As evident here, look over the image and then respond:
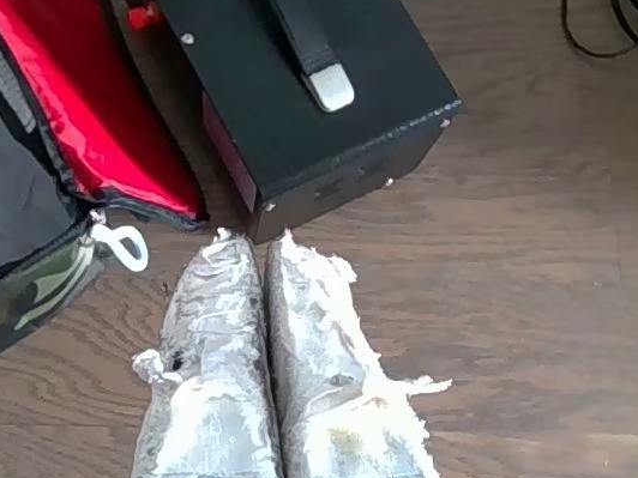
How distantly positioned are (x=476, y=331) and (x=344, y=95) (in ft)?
0.814

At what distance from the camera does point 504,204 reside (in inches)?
29.03

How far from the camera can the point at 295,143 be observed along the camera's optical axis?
1.889 feet

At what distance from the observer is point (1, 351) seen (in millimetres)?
635

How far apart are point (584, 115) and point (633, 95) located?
52 mm

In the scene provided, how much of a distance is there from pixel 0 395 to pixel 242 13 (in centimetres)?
37.3

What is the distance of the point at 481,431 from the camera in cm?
67.7

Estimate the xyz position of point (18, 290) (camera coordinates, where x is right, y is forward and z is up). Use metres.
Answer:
(-0.218, 0.531, -0.036)

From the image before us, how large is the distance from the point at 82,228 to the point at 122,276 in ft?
0.522

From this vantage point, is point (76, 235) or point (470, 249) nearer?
point (76, 235)

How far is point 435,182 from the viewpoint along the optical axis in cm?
73.4

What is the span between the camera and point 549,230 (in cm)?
73.6

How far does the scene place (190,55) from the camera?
58.7 centimetres

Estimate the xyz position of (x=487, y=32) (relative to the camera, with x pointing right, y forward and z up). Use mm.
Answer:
(152, 787, 192)

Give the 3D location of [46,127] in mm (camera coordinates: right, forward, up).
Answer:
(-193, 530, 79)

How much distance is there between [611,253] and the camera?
0.739 meters

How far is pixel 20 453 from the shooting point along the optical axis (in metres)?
0.613

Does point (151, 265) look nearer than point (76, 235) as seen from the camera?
No

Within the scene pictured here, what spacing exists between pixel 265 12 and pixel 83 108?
0.156 m

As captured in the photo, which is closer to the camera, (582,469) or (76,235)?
(76,235)

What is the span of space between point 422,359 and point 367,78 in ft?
0.806
